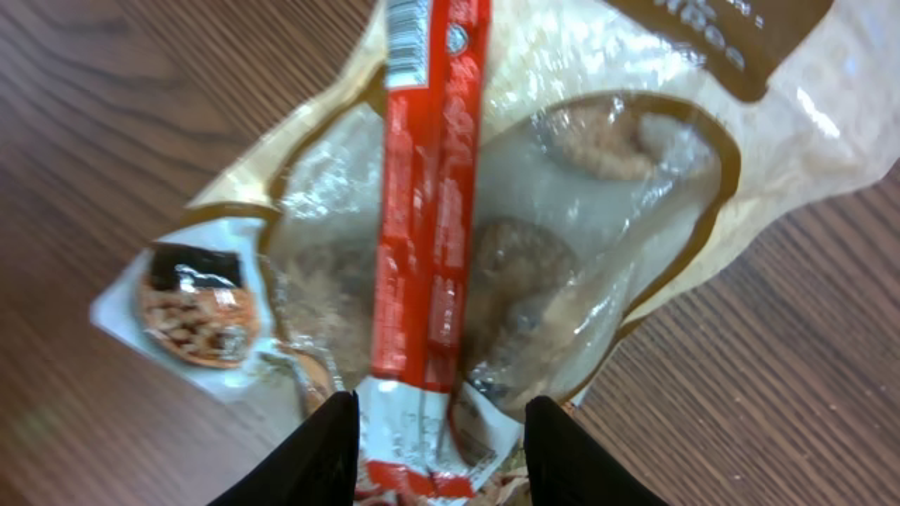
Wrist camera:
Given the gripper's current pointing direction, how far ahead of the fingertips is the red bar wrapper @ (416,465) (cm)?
0.7

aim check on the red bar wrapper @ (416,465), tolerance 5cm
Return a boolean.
True

